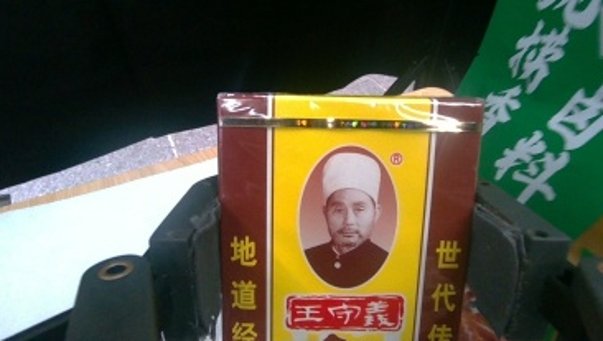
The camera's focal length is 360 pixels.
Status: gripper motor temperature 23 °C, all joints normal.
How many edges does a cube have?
Twelve edges
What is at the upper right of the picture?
It is a green package with white Chinese characters on it.
Give me the range from the camera to the spot at (196, 5). Measure in inches.
39.3 in from the camera.
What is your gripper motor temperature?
My gripper motor temperature is 23 °C.
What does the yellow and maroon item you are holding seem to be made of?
Thin cardboard with a glossy wrap
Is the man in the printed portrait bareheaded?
No, he is wearing a tall white hat.
